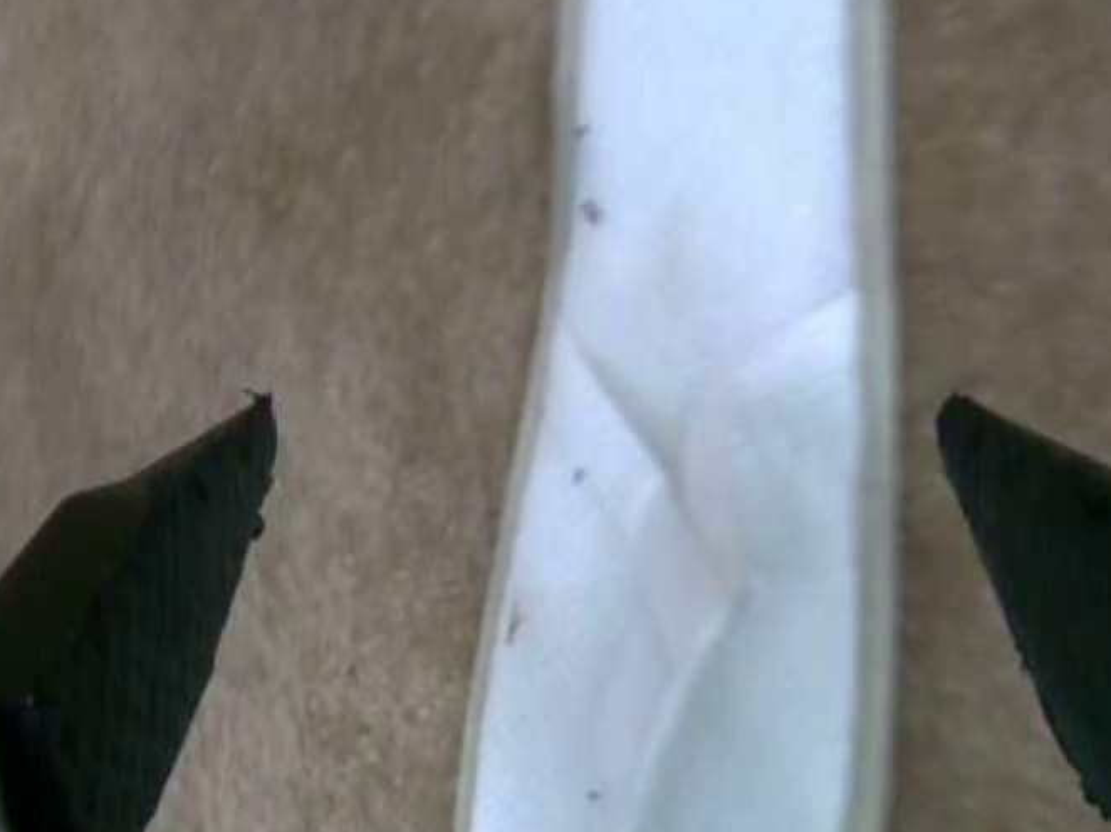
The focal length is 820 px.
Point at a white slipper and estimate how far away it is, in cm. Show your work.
Position in the image: (730, 78)
Edges: (530, 390), (894, 403)
Apparent size = √((894 - 530)² + (403 - 390)²) = 364 px
Physical size ≈ 8.9 cm
Distance = focal length × physical size / apparent size = 820 × 8.9 / 364 = 20.0 cm
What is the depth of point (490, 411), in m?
0.233
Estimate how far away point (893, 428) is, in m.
0.176
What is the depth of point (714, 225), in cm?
18.3
